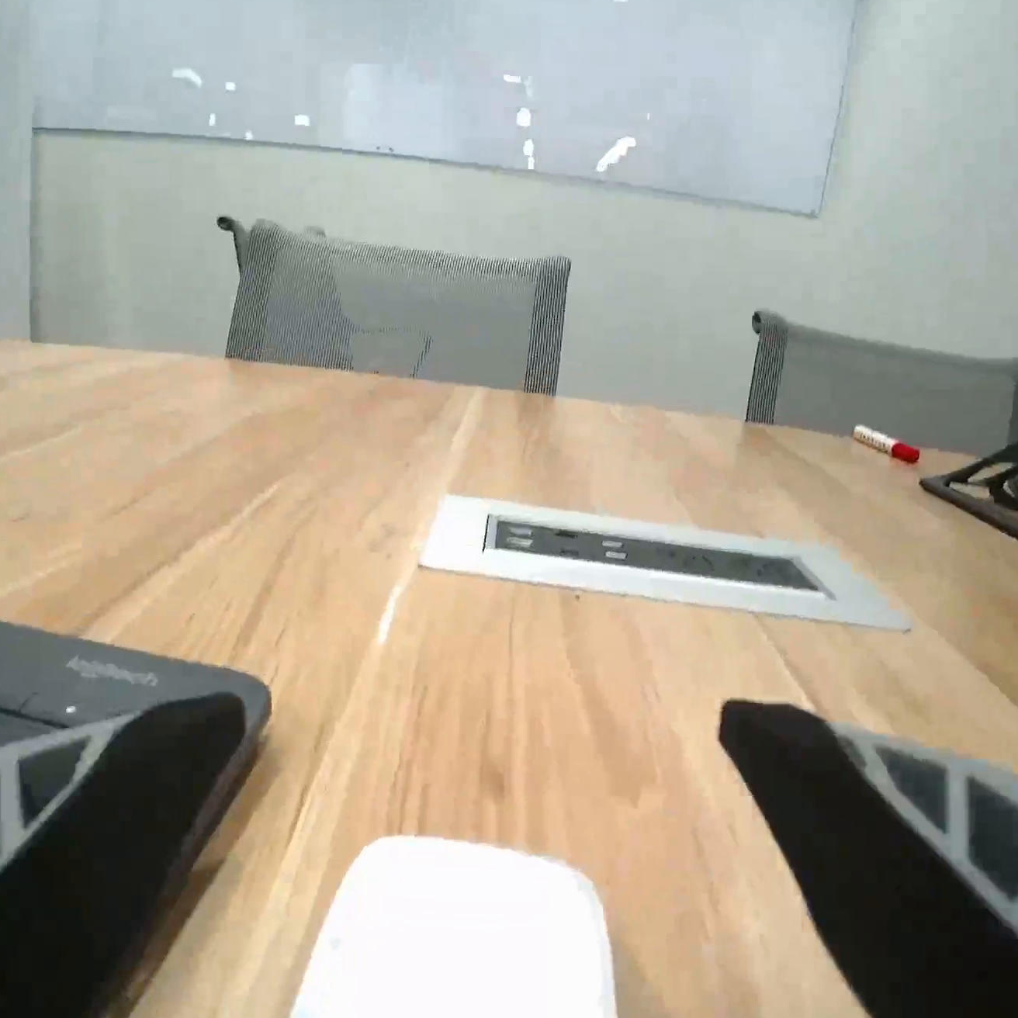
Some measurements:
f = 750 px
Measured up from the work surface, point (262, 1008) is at 0.0 cm.
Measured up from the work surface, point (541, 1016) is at 1.9 cm.
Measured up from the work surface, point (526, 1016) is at 1.9 cm.
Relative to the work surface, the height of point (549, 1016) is 1.9 cm.
